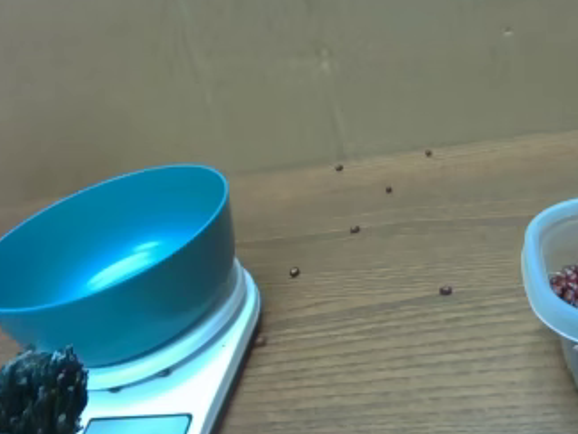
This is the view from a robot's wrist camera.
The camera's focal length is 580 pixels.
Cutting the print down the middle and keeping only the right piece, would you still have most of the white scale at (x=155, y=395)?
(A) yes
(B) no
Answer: B
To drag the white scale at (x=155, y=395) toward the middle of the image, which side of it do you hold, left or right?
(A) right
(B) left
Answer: A
